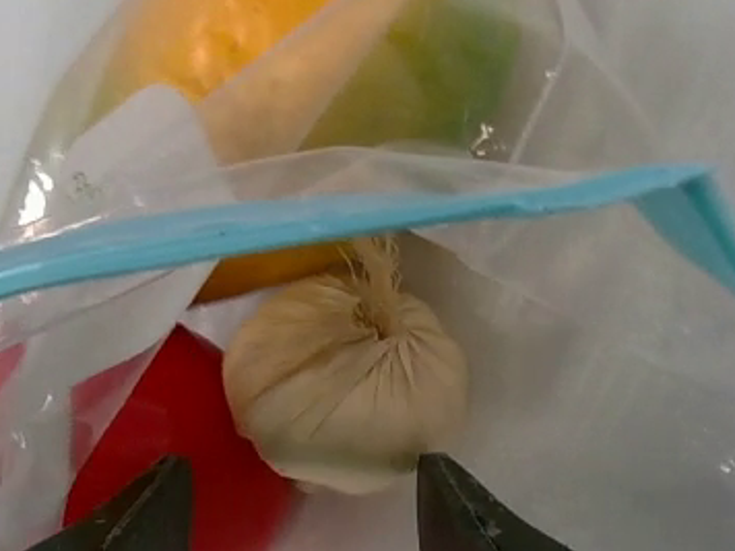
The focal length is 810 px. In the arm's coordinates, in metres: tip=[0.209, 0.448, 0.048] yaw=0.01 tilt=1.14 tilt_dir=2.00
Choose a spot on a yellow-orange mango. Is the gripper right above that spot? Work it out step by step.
Yellow-orange mango: at (283, 3)
Where the gripper would land: (303, 469)
Offset right in the picture ≈ 0.018 m (measured parallel to the ground, though from here the point appears left of the landing spot)
Offset up in the picture ≈ 0.073 m
Picture right, in the arm's axes = (cos(yaw), sin(yaw)) = (cos(0.01), sin(0.01)) = (1.000, 0.010)
Picture up, in the arm's axes = (-sin(yaw), cos(yaw)) = (-0.010, 1.000)
Move = offset right × picture right + offset up × picture up = 0.018 × (1.000, 0.010) + 0.073 × (-0.010, 1.000) = (0.017, 0.073) m
New position = tip + move = (0.209, 0.448) + (0.017, 0.073) = (0.226, 0.521) m
Distance to move = √(0.017² + 0.073²) = 0.075 m
Lined up (within 0.02 m)? 0.075 ≥ 0.02, so no
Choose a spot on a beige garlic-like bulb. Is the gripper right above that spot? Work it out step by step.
Beige garlic-like bulb: at (345, 384)
Where the gripper would land: (303, 469)
Offset right in the picture ≈ 0.012 m
Offset up in the picture ≈ 0.015 m
Picture right, in the arm's axes = (cos(yaw), sin(yaw)) = (cos(0.01), sin(0.01)) = (1.000, 0.010)
Picture up, in the arm's axes = (-sin(yaw), cos(yaw)) = (-0.010, 1.000)
Move = offset right × picture right + offset up × picture up = 0.012 × (1.000, 0.010) + 0.015 × (-0.010, 1.000) = (0.012, 0.015) m
New position = tip + move = (0.209, 0.448) + (0.012, 0.015) = (0.221, 0.463) m
Distance to move = √(0.012² + 0.015²) = 0.019 m
Lined up (within 0.02 m)? 0.019 < 0.02, so yes
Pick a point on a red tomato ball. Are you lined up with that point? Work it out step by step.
Red tomato ball: at (221, 488)
Where the gripper would land: (303, 469)
Offset right in the picture ≈ -0.018 m
Offset up in the picture ≈ -0.004 m
Picture right, in the arm's axes = (cos(yaw), sin(yaw)) = (cos(0.01), sin(0.01)) = (1.000, 0.010)
Picture up, in the arm's axes = (-sin(yaw), cos(yaw)) = (-0.010, 1.000)
Move = offset right × picture right + offset up × picture up = -0.018 × (1.000, 0.010) + (-0.004) × (-0.010, 1.000) = (-0.018, -0.004) m
New position = tip + move = (0.209, 0.448) + (-0.018, -0.004) = (0.191, 0.444) m
Distance to move = √((-0.018)² + (-0.004)²) = 0.018 m
Lined up (within 0.02 m)? 0.018 < 0.02, so yes
